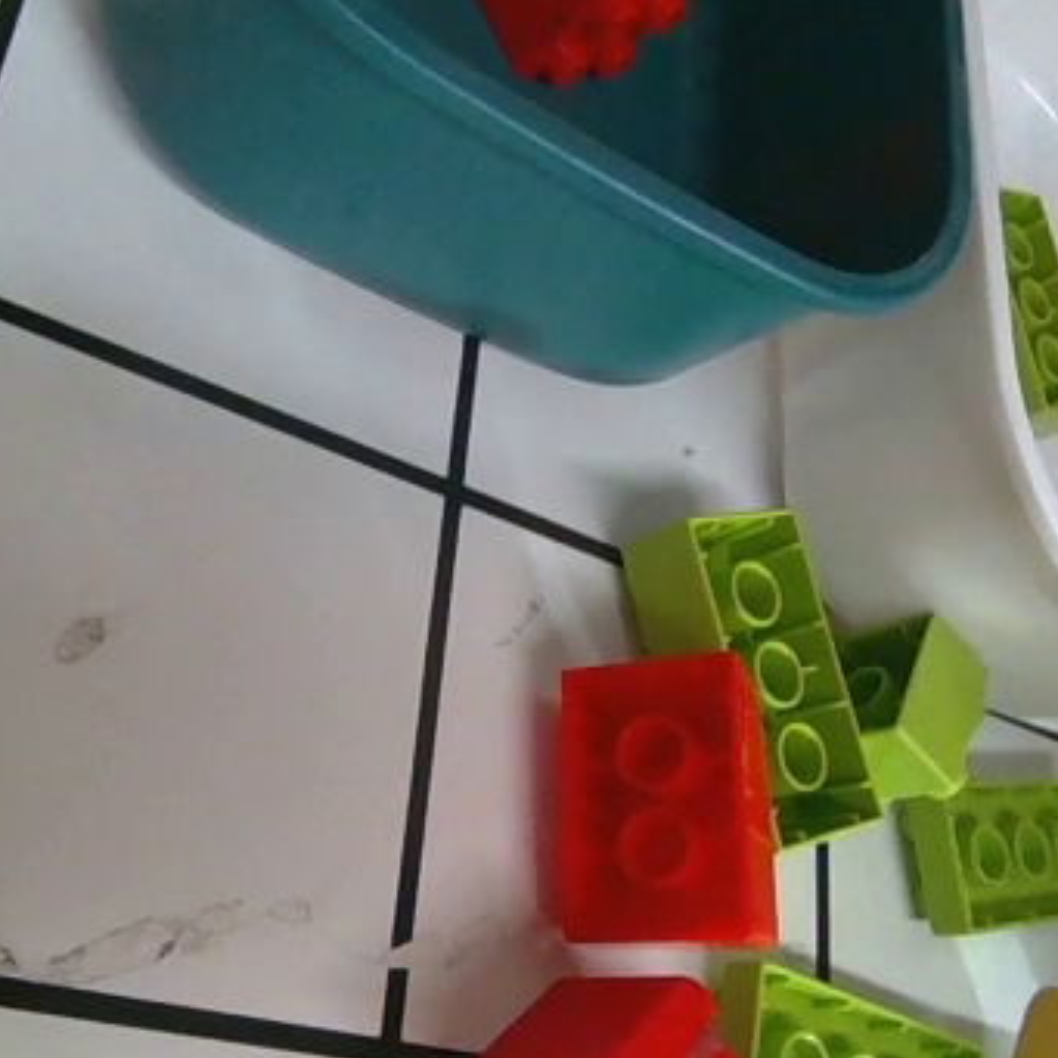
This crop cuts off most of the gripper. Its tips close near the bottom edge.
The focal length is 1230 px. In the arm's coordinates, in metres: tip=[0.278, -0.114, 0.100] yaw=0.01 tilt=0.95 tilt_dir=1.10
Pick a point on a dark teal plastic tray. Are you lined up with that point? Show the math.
Dark teal plastic tray: pixel (625, 228)
Going straight down, the gripper lands at: (34, 1041)
Gap right in the picture ≈ 0.061 m
Gap up in the picture ≈ 0.117 m
Picture right, in the arm's axes = (cos(yaw), sin(yaw)) = (cos(0.01), sin(0.01)) = (1.000, 0.010)
Picture up, in the arm's axes = (-sin(yaw), cos(yaw)) = (-0.010, 1.000)
Move = gap right · picture right + gap up · picture up = 0.061 · (1.000, 0.010) + 0.117 · (-0.010, 1.000) = (0.060, 0.118) m
Target = tip + move = (0.278, -0.114) + (0.060, 0.118) = (0.338, 0.004) m
Length of the move = √(0.060² + 0.118²) = 0.132 m
Lined up (within 0.02 m)? 0.132 ≥ 0.02, so no
